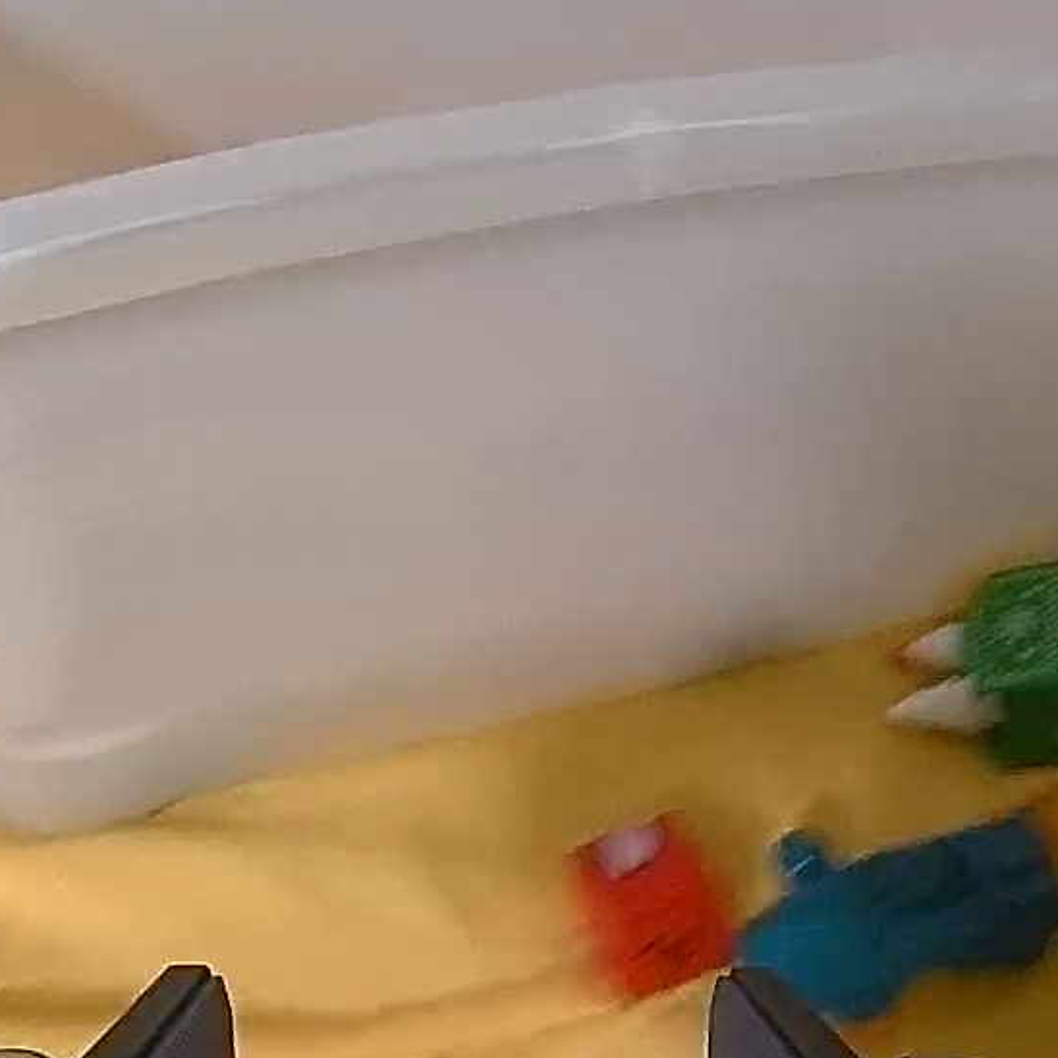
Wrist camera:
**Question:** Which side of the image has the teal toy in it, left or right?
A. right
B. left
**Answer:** A

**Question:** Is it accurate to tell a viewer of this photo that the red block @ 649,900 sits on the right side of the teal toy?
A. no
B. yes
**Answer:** A

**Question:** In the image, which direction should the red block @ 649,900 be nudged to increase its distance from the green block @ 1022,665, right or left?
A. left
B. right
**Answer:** A

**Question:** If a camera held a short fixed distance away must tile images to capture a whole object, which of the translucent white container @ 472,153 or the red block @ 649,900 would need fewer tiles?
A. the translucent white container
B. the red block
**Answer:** B

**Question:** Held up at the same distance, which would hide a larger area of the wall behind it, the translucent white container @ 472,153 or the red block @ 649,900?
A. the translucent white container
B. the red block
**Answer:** A

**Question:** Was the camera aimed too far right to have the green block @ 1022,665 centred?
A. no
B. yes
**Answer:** A

